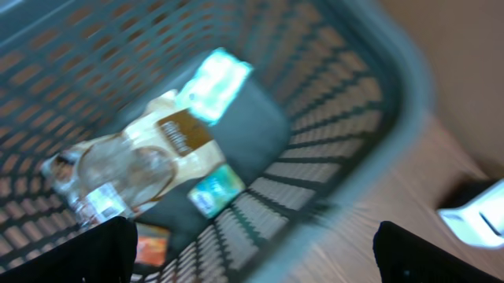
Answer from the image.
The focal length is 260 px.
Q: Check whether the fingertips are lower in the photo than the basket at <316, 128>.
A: yes
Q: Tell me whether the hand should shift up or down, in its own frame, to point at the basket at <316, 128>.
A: down
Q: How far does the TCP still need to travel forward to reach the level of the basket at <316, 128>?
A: 11 inches
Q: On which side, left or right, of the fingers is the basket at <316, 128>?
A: right
